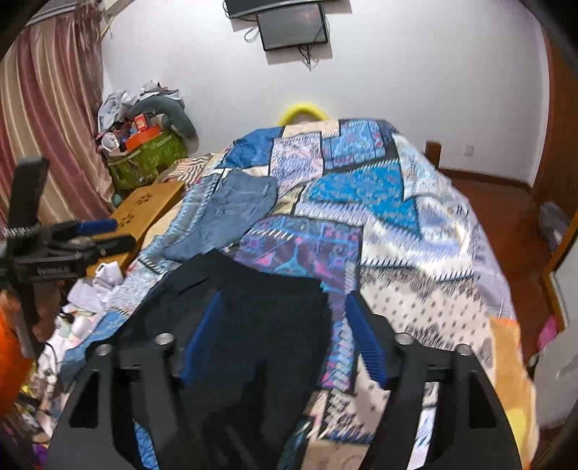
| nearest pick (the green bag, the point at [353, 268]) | point at [353, 268] |
